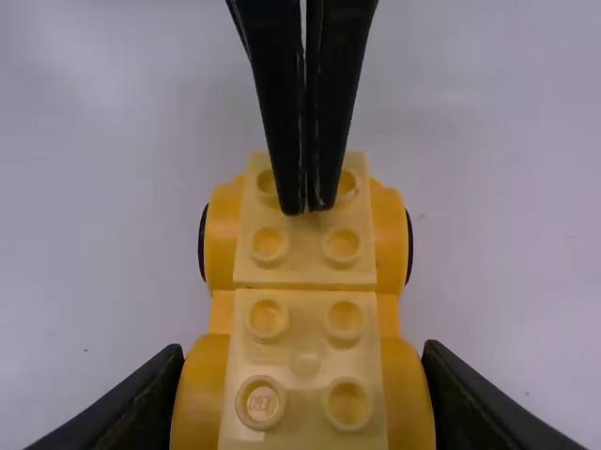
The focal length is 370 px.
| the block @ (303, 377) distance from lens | 7.2 cm |
